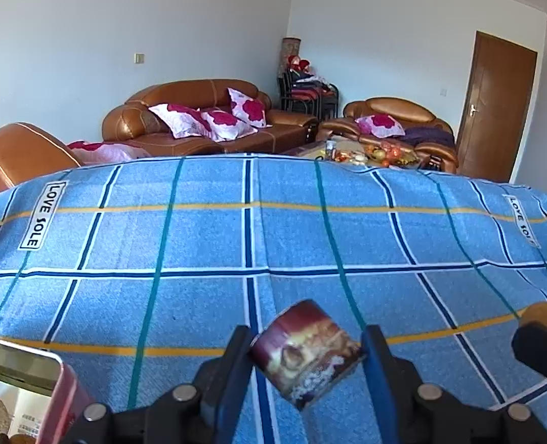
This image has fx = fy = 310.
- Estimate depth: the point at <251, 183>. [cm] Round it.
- Depth: 33cm.
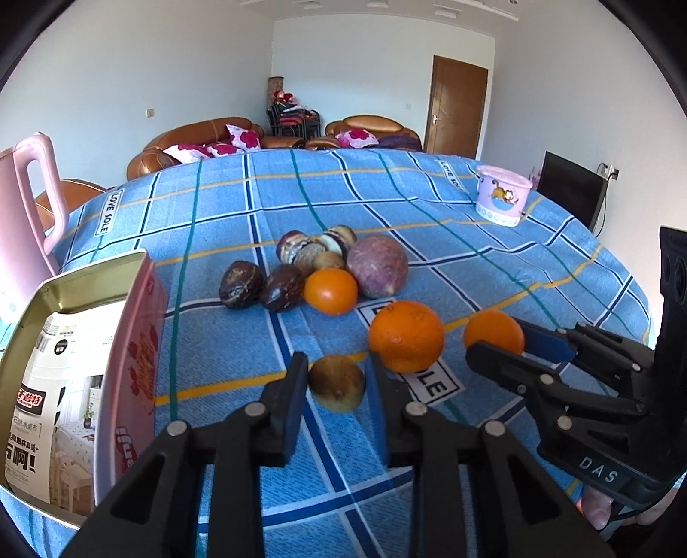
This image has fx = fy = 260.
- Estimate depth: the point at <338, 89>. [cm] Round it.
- Depth: 320cm.
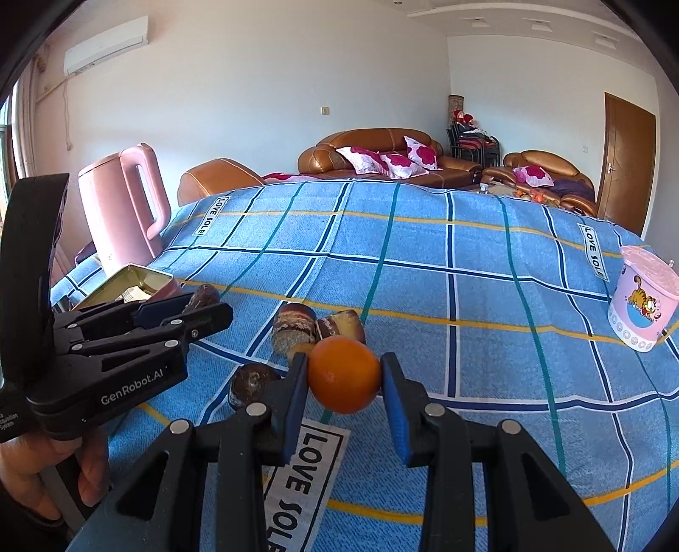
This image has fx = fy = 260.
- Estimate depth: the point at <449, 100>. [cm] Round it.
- Depth: 320cm.
